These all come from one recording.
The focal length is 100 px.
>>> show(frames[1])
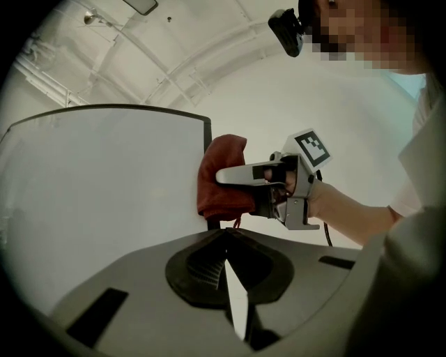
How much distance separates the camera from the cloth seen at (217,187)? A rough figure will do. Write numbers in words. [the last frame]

sixteen centimetres

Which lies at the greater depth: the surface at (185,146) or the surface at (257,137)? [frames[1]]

the surface at (257,137)

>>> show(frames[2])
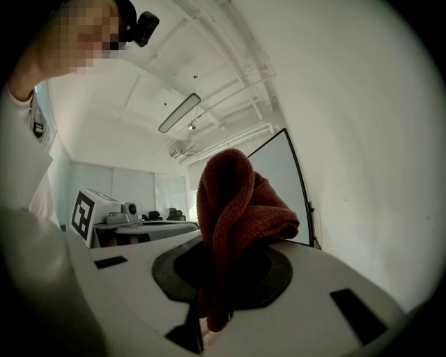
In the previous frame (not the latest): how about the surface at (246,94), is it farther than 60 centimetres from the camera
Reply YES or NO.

YES

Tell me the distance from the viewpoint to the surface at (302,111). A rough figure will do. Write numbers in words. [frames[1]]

fifty centimetres

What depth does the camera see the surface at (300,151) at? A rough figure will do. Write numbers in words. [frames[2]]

one hundred eighty-six centimetres

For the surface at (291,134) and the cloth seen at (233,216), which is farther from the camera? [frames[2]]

the surface at (291,134)

